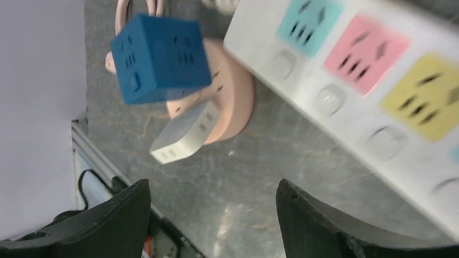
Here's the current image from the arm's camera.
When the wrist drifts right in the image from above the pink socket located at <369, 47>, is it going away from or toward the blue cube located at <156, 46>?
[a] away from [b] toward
a
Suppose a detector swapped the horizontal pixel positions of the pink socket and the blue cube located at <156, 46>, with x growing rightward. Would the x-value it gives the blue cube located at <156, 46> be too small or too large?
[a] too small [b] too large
b
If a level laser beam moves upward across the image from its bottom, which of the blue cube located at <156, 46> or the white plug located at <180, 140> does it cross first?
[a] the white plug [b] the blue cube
a
